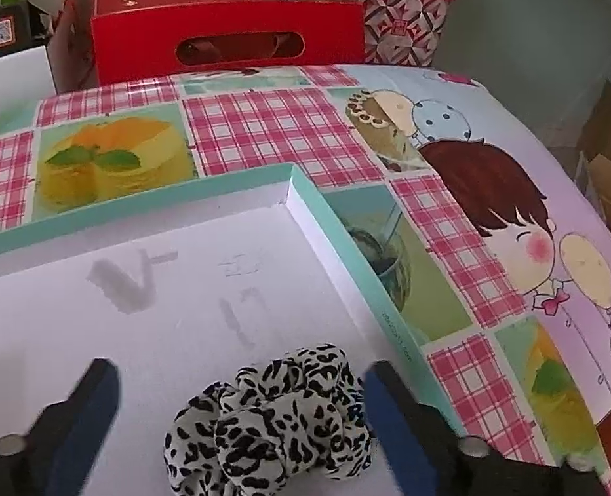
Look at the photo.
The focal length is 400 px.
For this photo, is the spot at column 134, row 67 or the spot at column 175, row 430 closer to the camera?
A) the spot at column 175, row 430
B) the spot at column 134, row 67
A) the spot at column 175, row 430

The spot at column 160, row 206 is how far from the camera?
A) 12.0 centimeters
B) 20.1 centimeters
B) 20.1 centimeters

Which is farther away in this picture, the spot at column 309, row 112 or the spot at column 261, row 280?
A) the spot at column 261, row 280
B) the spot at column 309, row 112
B) the spot at column 309, row 112

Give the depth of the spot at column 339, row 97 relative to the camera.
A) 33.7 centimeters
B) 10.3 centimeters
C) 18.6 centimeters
A) 33.7 centimeters

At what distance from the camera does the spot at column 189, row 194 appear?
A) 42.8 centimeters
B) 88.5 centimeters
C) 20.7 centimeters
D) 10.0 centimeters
C) 20.7 centimeters

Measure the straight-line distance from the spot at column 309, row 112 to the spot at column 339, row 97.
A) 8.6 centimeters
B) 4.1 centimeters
B) 4.1 centimeters

